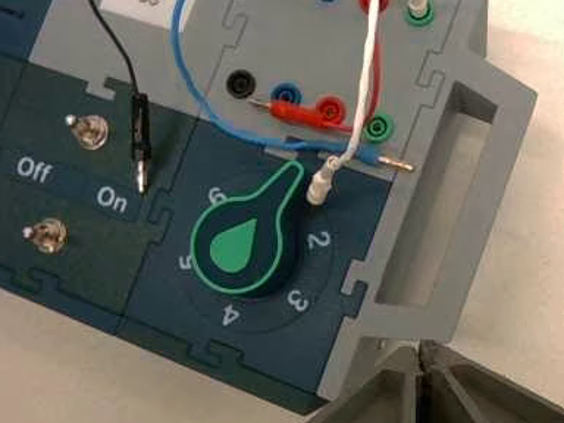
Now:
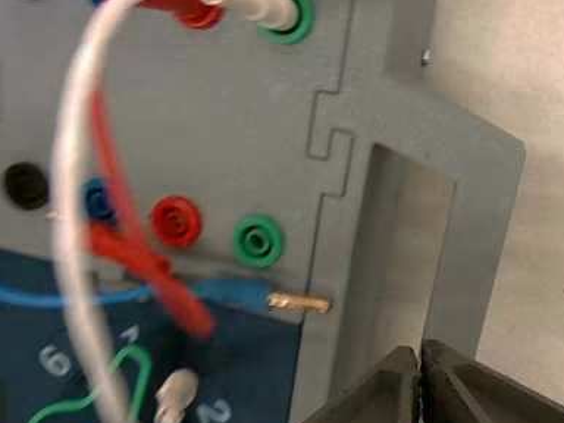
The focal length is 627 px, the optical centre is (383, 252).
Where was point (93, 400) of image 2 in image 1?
[259, 194]
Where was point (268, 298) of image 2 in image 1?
[378, 158]
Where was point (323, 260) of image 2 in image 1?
[414, 142]
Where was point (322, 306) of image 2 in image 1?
[408, 168]
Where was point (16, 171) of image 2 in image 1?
[237, 74]
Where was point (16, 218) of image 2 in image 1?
[229, 103]
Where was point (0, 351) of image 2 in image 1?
[180, 189]
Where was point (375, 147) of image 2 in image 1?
[455, 83]
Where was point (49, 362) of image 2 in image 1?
[213, 196]
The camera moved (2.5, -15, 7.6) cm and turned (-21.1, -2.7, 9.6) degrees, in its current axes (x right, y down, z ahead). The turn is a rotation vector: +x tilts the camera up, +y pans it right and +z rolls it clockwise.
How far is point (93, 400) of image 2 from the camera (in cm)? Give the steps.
In image 1: (259, 194)
Lens distortion: small
Corrected for the turn = (259, 194) rotated by (21.1, 2.7, -9.6) degrees = (249, -34)
Shift in y = -34 − 400 = -434 px
Pixels from centre = -34 − 252 = -286 px
Depth = (focal length × move down − pixels from centre × move ahead) ÷ shift = (627 × (-15) − (-286) × 7.6) ÷ (-434) = (-9405 − (-2173.6)) ÷ (-434) = -7231.4 ÷ (-434) = 16.7 cm
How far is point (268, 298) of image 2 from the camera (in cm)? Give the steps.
In image 1: (378, 158)
Lens distortion: small
Corrected for the turn = (378, 158) rotated by (21.1, 2.7, -9.6) degrees = (370, -103)
Shift in y = -103 − 298 = -401 px
Pixels from centre = -103 − 252 = -355 px
Depth = (focal length × move down − pixels from centre × move ahead) ÷ shift = (627 × (-15) − (-355) × 7.6) ÷ (-401) = (-9405 − (-2698)) ÷ (-401) = -6707 ÷ (-401) = 16.7 cm
